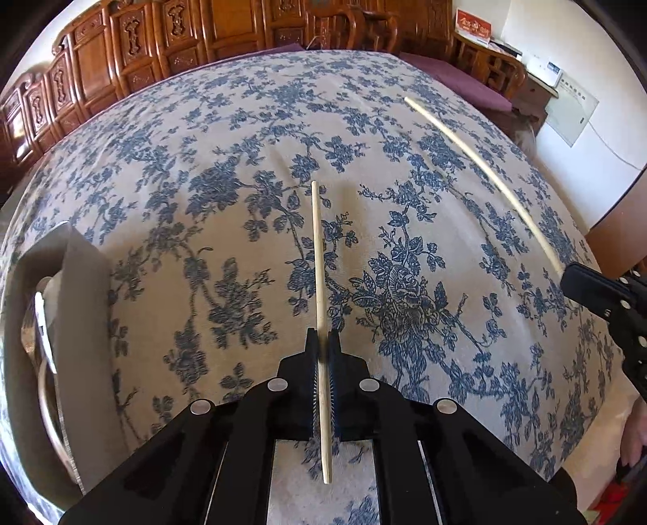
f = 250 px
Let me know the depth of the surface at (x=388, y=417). 2.5 in
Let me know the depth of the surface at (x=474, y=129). 10.6 in
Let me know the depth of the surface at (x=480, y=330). 5.6 in
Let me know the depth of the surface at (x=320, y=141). 8.6 in
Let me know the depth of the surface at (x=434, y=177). 8.0 in
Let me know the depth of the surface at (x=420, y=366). 5.2 in
